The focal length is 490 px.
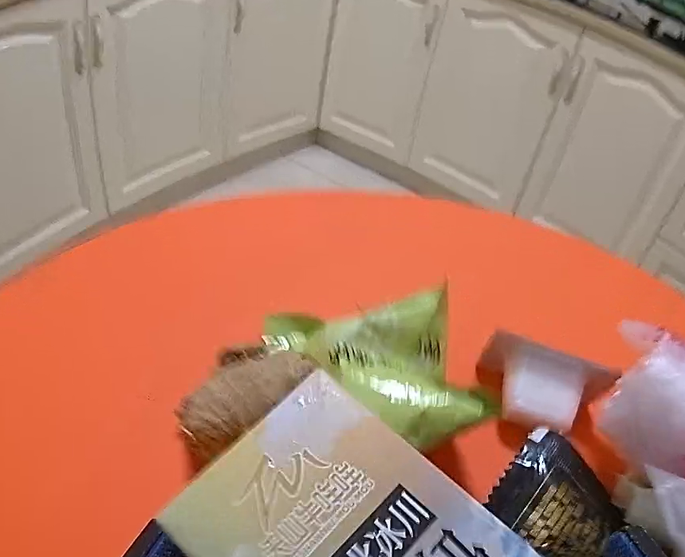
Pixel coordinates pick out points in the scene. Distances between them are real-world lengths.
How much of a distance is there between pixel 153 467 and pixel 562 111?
3.924ft

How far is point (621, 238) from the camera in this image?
109.9 cm

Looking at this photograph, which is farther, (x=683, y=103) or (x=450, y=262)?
(x=683, y=103)

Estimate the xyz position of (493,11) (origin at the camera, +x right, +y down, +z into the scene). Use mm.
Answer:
(358, -701, 1122)

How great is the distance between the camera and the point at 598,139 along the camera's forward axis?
1.051m

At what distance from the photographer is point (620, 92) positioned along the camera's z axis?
96.0cm

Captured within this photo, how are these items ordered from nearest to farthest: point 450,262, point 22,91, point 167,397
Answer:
point 167,397 < point 450,262 < point 22,91

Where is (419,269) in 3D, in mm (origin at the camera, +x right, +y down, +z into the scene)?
(46, -6, 298)

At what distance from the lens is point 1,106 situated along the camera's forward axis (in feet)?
2.477

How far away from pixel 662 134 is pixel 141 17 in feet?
3.641

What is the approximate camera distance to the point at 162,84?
0.987 meters

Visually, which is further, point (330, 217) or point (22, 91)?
point (22, 91)

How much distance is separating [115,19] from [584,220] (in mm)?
1162

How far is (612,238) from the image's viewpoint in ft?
3.671

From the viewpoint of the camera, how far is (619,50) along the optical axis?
923mm

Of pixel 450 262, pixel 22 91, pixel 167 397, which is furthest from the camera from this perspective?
pixel 22 91

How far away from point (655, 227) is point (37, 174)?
135.5 centimetres

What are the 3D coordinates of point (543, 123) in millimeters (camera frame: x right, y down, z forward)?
(486, -406, 1151)

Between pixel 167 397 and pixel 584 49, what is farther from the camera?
pixel 584 49

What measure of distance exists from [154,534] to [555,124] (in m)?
1.254

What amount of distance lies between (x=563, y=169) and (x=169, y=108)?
0.938 meters

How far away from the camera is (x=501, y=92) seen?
120.6 centimetres

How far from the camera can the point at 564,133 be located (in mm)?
1116
